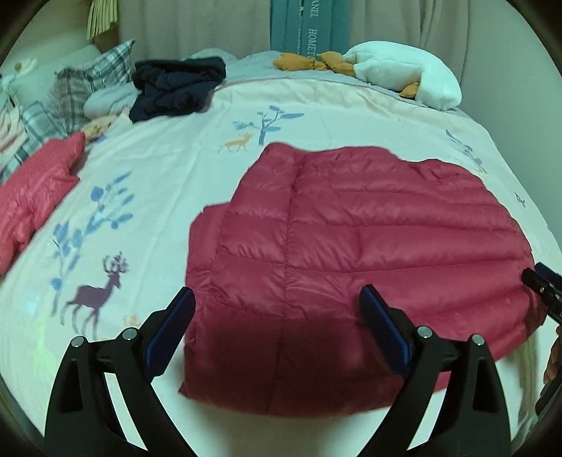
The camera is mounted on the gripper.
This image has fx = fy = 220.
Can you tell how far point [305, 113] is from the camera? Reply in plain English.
Depth: 18.9 in.
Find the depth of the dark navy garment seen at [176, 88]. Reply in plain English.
Close to 17.6 in.
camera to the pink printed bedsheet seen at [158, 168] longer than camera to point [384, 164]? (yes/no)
yes
